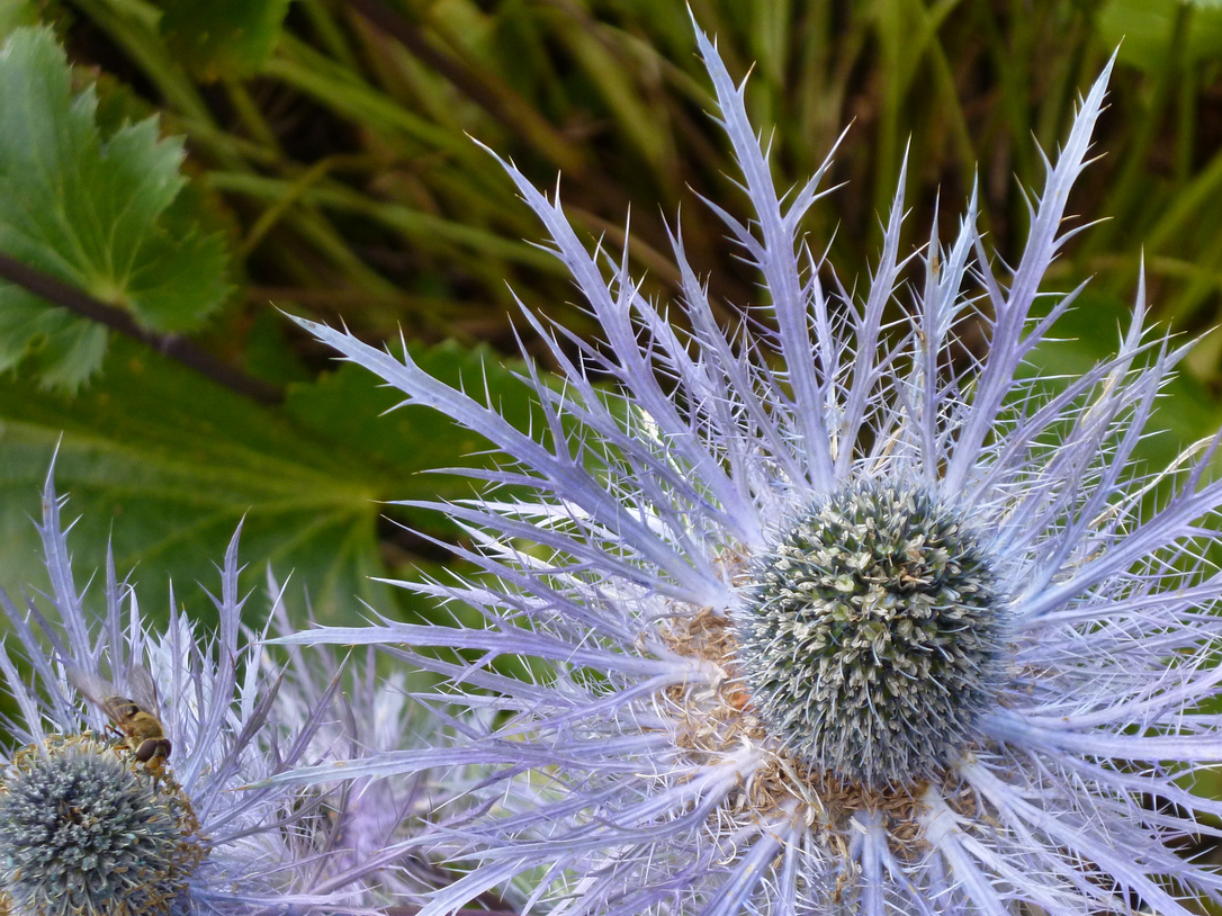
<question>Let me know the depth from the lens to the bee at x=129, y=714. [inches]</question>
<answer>About 5.8in.</answer>
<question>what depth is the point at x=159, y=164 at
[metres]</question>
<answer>Close to 0.180m.</answer>
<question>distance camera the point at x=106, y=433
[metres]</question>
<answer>Maybe 0.201m.</answer>
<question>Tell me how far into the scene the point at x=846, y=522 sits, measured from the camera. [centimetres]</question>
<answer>The depth is 14.5cm.</answer>
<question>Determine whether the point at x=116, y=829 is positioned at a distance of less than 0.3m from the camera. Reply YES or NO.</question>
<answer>YES</answer>
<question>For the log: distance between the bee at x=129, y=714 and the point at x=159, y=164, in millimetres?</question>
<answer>Around 70mm.</answer>
